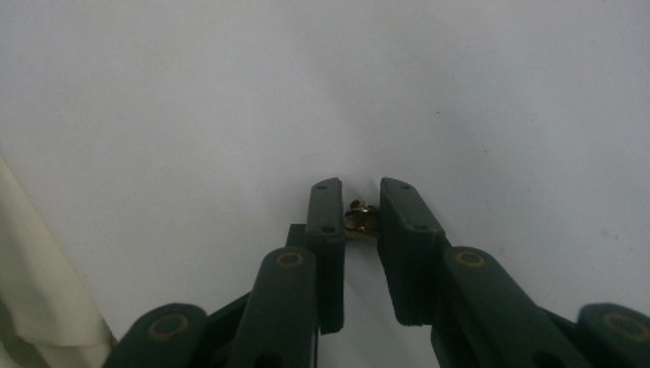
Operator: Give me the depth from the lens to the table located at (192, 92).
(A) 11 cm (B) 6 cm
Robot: A
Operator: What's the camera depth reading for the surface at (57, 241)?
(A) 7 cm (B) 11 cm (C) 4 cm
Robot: B
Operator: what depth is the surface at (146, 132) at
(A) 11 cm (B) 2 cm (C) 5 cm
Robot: A
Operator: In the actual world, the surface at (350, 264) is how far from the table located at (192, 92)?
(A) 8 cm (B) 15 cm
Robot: A
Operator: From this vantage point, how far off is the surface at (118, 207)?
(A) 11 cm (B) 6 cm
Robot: A
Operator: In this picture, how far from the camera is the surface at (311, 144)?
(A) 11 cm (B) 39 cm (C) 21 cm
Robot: A
